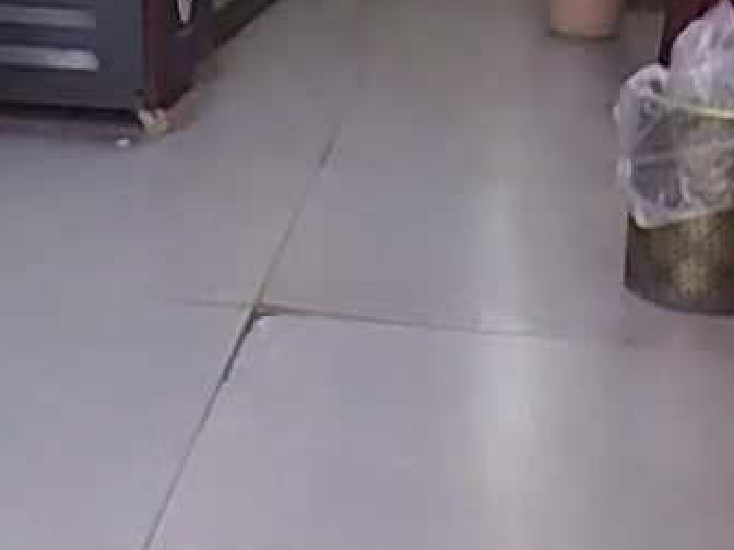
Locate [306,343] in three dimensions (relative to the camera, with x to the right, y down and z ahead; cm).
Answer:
(-6.5, 7.5, 131.8)

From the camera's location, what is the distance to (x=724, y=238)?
4.779 feet

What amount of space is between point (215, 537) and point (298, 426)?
0.832ft

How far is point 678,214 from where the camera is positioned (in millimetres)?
1483

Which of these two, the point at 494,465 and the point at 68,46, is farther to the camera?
the point at 68,46

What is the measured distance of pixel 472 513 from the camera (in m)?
1.085

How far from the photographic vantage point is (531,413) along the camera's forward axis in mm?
1265

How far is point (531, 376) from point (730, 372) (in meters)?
0.243

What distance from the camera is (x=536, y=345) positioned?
4.593 feet

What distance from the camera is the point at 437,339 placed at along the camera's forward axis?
136.7 centimetres

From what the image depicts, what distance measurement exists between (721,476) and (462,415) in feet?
0.856

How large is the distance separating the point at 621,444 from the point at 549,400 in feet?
0.311

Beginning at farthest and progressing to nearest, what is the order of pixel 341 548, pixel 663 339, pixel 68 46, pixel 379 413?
pixel 68 46, pixel 663 339, pixel 379 413, pixel 341 548

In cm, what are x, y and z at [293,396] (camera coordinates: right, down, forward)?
(-7.6, 12.6, 126.4)

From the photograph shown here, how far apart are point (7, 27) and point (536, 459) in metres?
1.164

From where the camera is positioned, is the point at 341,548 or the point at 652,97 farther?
the point at 652,97

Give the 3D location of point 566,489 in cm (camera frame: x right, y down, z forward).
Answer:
(18.7, 20.2, 113.9)

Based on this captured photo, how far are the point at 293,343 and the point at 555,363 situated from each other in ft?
0.985

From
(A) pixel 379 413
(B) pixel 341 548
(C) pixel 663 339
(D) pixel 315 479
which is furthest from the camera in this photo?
(C) pixel 663 339

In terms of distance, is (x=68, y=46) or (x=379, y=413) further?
(x=68, y=46)

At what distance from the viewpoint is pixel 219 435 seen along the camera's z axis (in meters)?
1.175

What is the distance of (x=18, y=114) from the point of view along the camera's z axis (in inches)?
75.69

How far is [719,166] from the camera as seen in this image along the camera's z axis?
144.6cm
